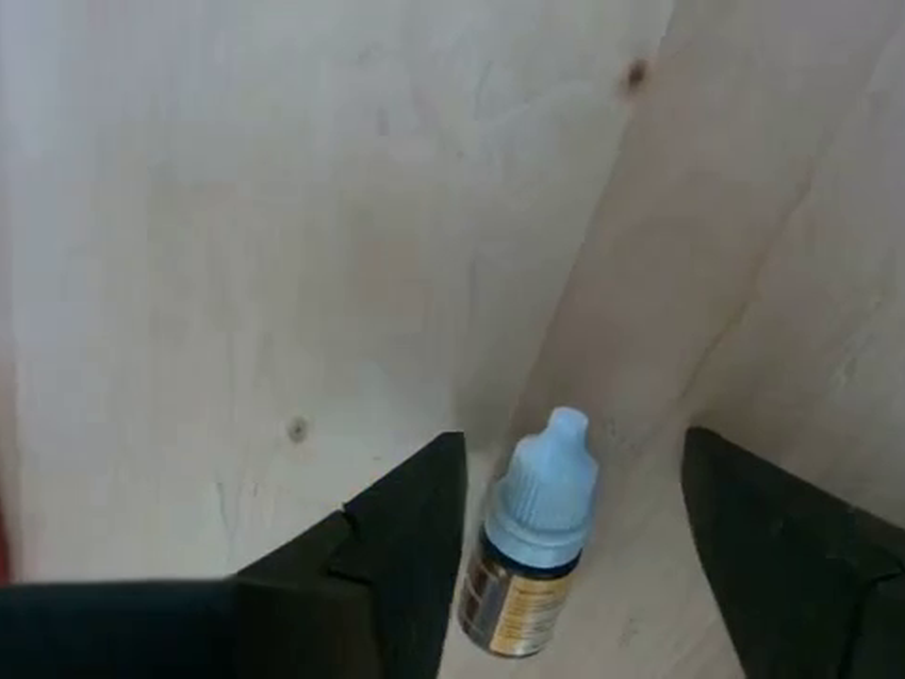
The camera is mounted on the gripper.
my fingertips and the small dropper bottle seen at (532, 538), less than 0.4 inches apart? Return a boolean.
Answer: false
